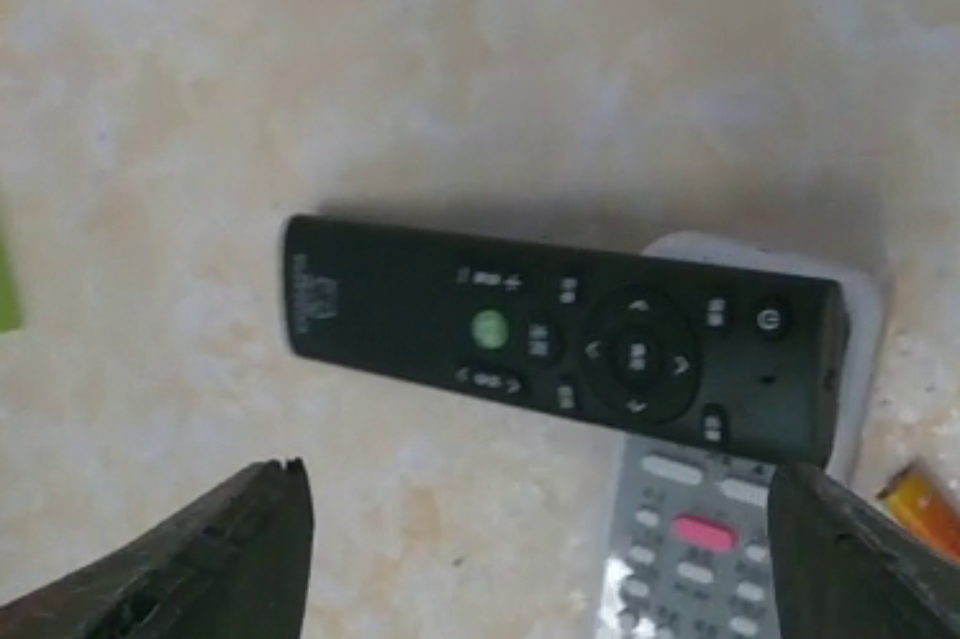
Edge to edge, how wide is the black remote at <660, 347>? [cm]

3.7 cm.

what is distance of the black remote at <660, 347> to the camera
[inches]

9.1 in.

